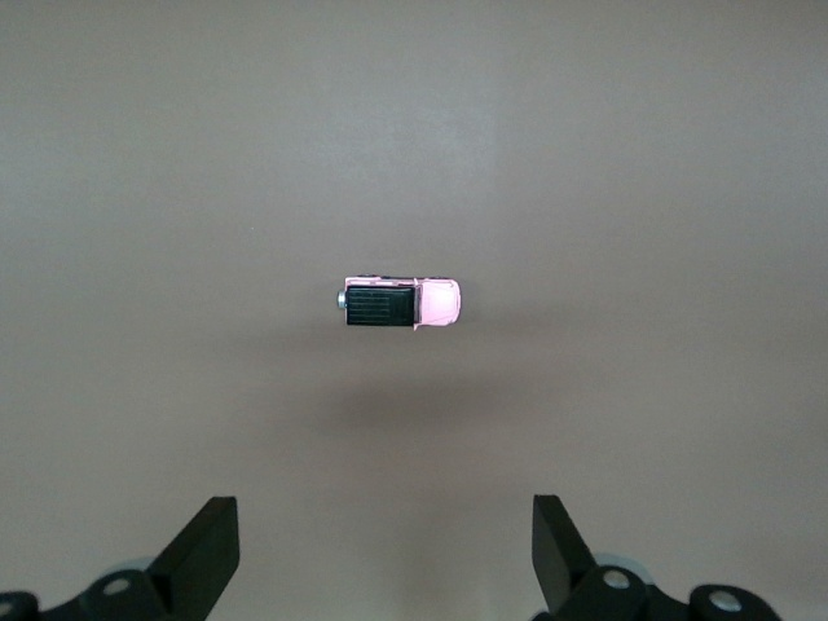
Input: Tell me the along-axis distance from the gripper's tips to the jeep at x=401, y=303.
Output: Roughly 36.1 centimetres.
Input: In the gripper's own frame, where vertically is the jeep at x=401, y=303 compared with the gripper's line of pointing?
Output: Should be 4.4 centimetres up.
